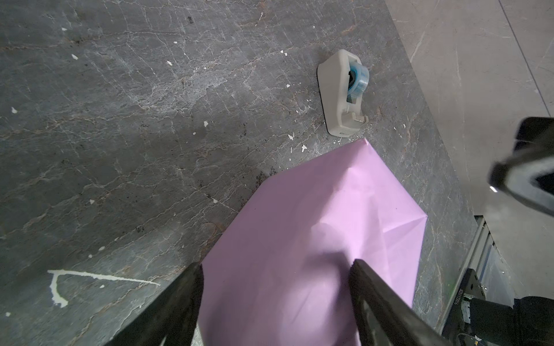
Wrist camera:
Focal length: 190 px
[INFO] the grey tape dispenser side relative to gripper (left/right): Right.
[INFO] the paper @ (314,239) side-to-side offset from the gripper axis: Right by 1.8cm.
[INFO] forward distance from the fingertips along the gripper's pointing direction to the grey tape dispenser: 23.7cm.
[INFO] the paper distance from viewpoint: 8.6cm.
